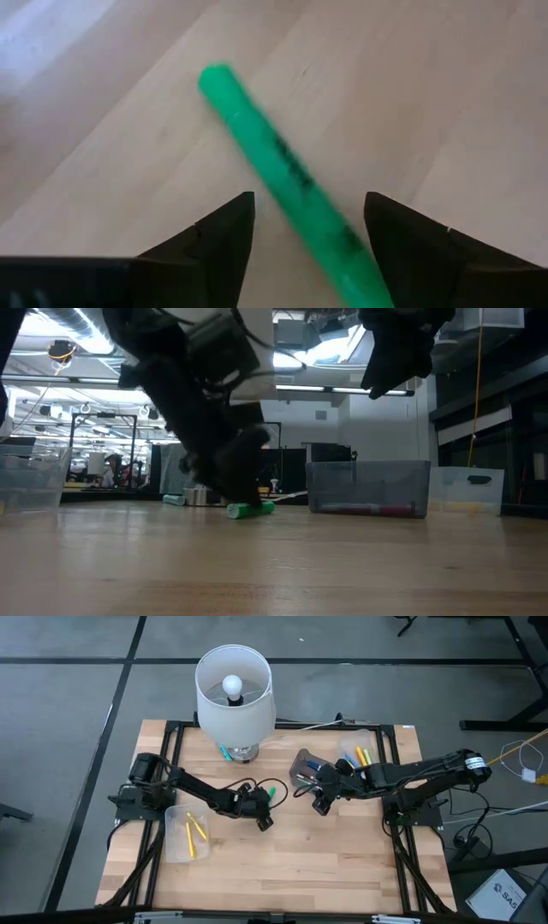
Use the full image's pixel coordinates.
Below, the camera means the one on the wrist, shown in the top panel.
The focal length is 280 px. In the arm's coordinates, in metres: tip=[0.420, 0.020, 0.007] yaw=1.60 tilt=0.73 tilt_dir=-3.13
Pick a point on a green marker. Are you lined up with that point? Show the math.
Green marker: pixel (256, 136)
Spot straight below the gripper: (301, 205)
Gap right in the image ≈ -0.018 m
Gap up in the image ≈ 0.027 m
Image right, in the arm's axes = (cos(yaw), sin(yaw)) = (cos(1.60), sin(1.60)) = (-0.029, 1.000)
Image up, in the arm's axes = (-sin(yaw), cos(yaw)) = (-1.000, -0.029)
Move = gap right * image right + gap up * image up = -0.018 * (-0.029, 1.000) + 0.027 * (-1.000, -0.029) = (-0.026, -0.019) m
Target = tip + move = (0.420, 0.020) + (-0.026, -0.019) = (0.394, 0.001) m
Length of the move = sqrt((-0.026)^2 + (-0.019)^2) = 0.032 m
Lined up (within 0.02 m)? 0.032 >= 0.02, so no
